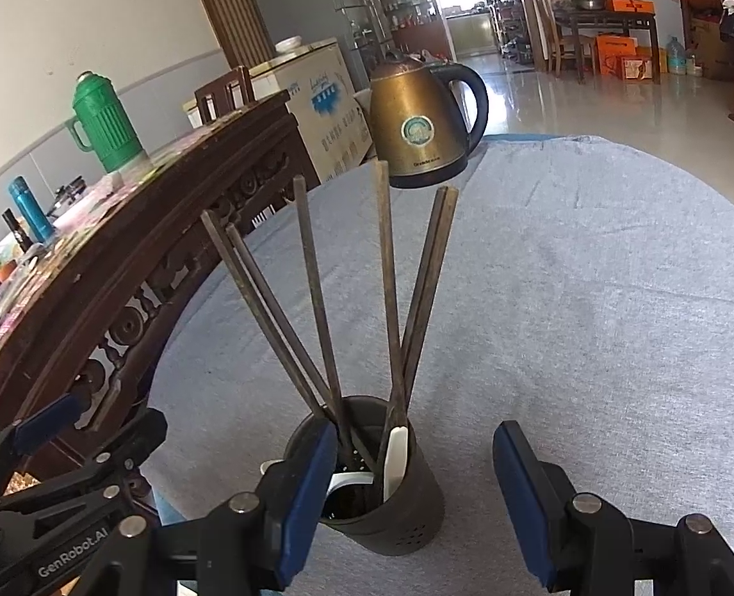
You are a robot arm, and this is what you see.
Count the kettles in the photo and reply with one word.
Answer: One
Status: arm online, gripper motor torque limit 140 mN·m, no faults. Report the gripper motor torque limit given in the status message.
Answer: The gripper motor torque limit is 140 mN·m.
Distance of the point at x=254, y=385 from camera < 30 inches? Answer in JSON.
Answer: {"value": true}
Judging from the image, how far is the spot @ x=396, y=463 from the grey-blue cloth @ x=596, y=335, in inches? Roughly is fine. Answer in JSON.
Answer: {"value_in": 10}
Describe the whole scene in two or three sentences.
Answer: A round table covered with a blue-grey cloth holds a dark container of chopsticks and a bronze-coloured electric kettle. Carved dark wooden furniture with assorted items on top stands to the left, and a shiny floor stretches into the room behind. Parts of black and blue robot grippers are visible along the bottom.
At what distance from the camera does the point at x=528, y=197 appear, in inches? Roughly is fine. Answer in JSON.
Answer: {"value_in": 21}
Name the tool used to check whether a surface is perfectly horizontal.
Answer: A spirit level
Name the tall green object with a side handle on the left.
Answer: A thermos flask
depth from camera for the brass electric kettle @ x=426, y=120
(Unit: inches) Roughly is fine. Answer in JSON.
Answer: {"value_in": 23}
